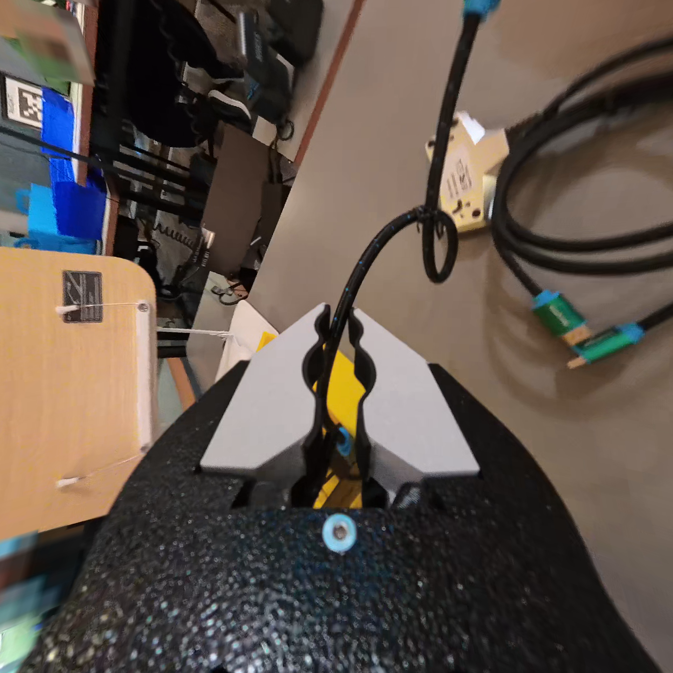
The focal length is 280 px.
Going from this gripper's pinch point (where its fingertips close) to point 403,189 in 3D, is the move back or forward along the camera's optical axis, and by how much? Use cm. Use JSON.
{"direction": "forward", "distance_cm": 14.7}

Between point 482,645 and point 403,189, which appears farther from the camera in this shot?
point 403,189

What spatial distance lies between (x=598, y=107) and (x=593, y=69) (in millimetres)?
23

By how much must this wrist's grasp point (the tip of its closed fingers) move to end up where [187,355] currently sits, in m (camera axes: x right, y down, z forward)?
(-0.382, 0.064, 0.573)

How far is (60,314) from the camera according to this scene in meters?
0.361

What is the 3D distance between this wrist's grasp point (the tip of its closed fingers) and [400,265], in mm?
175

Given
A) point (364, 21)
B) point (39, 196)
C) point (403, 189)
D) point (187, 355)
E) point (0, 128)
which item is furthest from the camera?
point (39, 196)

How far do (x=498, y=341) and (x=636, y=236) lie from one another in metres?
0.106

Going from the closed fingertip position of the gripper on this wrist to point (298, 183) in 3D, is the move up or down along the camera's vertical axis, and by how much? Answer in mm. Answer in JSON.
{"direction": "up", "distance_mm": 211}

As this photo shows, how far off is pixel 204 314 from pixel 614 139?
0.681m

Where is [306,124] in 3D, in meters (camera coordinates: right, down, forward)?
(-0.043, -0.306, 0.407)

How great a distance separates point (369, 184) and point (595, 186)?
20.8 centimetres

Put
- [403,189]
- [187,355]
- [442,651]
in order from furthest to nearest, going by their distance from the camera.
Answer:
[187,355], [403,189], [442,651]

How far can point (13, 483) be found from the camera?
0.322 metres

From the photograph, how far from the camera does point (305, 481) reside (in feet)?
0.427

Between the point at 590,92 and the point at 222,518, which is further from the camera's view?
the point at 590,92

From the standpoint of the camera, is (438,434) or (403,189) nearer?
(438,434)

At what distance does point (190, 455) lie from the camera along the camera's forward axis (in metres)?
0.066

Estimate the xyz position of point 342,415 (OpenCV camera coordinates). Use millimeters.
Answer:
(6, 89, 317)

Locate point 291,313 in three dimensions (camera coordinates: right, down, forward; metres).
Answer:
(-0.069, -0.034, 0.431)

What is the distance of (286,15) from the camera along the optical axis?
34.5 cm

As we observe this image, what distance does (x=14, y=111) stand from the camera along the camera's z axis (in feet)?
5.278

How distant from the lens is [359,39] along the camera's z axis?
0.341m

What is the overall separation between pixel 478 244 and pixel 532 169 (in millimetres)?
63

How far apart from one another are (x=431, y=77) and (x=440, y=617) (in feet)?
1.266

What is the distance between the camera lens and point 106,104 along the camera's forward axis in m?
1.146

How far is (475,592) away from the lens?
4.3cm
